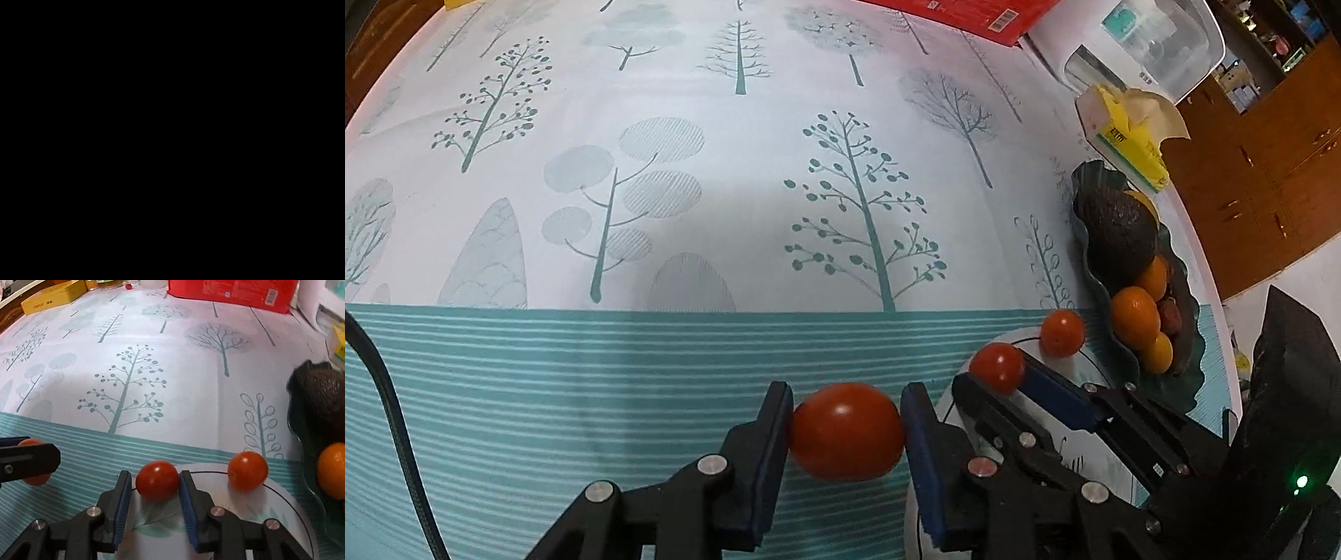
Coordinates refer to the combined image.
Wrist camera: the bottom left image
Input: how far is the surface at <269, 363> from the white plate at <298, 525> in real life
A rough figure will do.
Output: approximately 180 mm
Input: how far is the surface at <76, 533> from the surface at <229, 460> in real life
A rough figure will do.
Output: approximately 112 mm
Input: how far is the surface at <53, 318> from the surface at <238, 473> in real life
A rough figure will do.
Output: approximately 424 mm
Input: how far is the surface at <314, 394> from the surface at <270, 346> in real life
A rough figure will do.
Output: approximately 132 mm
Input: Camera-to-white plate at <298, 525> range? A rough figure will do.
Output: approximately 102 mm
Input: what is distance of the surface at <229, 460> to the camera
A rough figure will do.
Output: approximately 134 mm
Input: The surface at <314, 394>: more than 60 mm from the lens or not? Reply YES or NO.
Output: YES
